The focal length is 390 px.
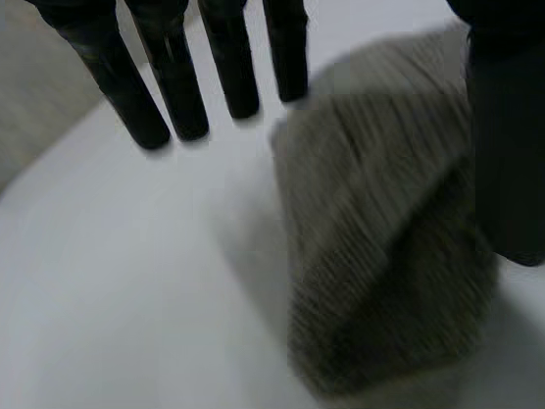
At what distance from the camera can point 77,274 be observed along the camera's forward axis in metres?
0.326

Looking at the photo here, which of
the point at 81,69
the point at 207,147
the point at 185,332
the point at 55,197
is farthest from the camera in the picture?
the point at 81,69

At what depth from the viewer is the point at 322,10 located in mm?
364

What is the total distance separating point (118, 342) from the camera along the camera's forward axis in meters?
0.247

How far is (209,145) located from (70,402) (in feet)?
0.679

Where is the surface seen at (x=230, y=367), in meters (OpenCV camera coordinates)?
(-0.020, 0.080, 0.189)

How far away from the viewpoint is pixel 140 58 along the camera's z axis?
61.0 cm

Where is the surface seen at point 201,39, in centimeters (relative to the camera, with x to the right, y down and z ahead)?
(-9.7, -22.6, 53.1)

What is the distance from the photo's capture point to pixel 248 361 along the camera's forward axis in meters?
0.186

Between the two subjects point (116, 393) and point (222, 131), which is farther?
point (222, 131)

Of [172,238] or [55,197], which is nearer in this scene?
[172,238]

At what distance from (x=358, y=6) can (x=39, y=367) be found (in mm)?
380

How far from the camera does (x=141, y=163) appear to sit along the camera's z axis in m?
0.382

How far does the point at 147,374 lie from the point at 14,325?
196 millimetres

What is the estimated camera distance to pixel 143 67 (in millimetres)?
608

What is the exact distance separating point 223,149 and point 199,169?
2.6 centimetres

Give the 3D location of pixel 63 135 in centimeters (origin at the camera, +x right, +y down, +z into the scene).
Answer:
(-33.2, -10.9, 62.1)

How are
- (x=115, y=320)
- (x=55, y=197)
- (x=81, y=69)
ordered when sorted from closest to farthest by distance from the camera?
(x=115, y=320) → (x=55, y=197) → (x=81, y=69)

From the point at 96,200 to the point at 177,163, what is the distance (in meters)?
0.111

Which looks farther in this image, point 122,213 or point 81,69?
point 81,69

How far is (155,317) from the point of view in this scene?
0.789 ft

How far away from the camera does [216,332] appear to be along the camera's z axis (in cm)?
20.7

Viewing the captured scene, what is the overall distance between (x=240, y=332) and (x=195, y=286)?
5.1cm
